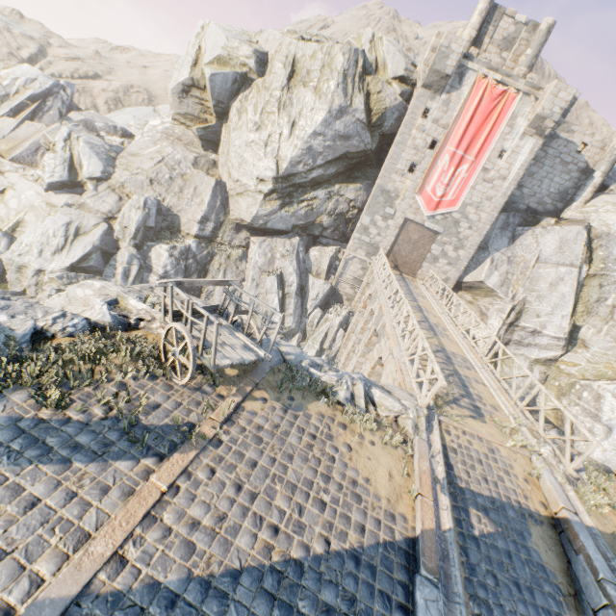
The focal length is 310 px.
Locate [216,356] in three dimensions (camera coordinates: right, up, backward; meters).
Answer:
(-1.74, -0.92, -5.84)

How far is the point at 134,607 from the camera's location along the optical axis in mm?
3219

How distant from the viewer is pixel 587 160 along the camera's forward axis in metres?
23.2

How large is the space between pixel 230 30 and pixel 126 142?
1276 cm

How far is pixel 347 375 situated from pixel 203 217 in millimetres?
20796

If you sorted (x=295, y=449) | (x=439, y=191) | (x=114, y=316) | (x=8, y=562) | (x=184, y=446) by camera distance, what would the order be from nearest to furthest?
(x=8, y=562) → (x=184, y=446) → (x=295, y=449) → (x=114, y=316) → (x=439, y=191)

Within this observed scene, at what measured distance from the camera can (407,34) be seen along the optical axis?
7531cm

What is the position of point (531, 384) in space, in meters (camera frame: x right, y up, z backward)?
(16.14, -5.52, -22.22)

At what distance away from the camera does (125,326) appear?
6945 mm

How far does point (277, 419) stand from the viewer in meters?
6.27

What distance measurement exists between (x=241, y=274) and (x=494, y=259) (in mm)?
20199

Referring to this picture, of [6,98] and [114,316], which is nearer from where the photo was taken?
[114,316]

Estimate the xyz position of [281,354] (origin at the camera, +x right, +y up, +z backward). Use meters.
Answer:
(-0.71, -1.25, -8.27)

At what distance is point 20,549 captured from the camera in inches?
129

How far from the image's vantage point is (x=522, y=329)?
23.1 meters

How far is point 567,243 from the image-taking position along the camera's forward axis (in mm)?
22953

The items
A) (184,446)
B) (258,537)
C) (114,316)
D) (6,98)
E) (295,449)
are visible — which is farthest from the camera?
(6,98)

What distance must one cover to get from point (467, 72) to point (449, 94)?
4.83 ft

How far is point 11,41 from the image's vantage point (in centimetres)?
3838

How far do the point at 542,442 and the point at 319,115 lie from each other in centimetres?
2266

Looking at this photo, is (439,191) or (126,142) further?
(126,142)

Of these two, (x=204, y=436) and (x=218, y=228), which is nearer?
(x=204, y=436)

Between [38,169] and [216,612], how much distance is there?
30073 mm
